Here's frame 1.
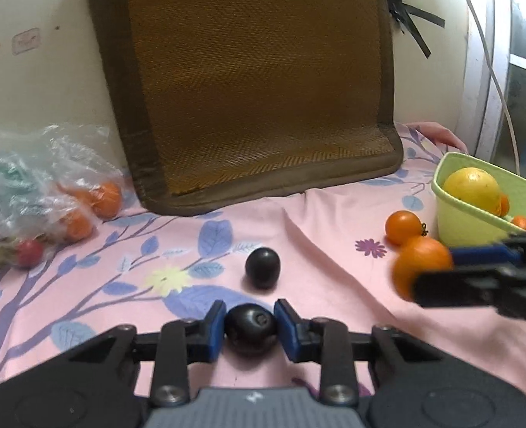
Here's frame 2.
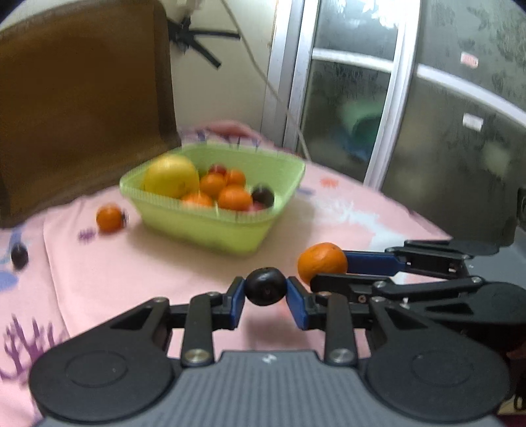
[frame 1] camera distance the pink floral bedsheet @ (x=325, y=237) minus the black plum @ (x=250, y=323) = 0.094 meters
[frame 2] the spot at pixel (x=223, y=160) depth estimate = 0.331 meters
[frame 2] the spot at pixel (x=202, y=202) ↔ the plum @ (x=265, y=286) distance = 0.114 meters
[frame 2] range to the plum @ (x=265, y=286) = 0.146 meters
